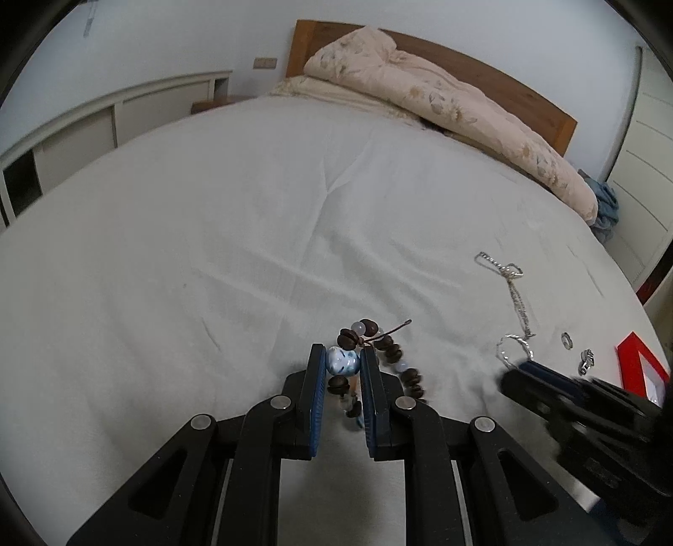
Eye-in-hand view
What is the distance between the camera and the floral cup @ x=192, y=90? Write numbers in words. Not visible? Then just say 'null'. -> null
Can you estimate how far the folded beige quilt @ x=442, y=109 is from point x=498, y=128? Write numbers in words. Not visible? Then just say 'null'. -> twenty-six centimetres
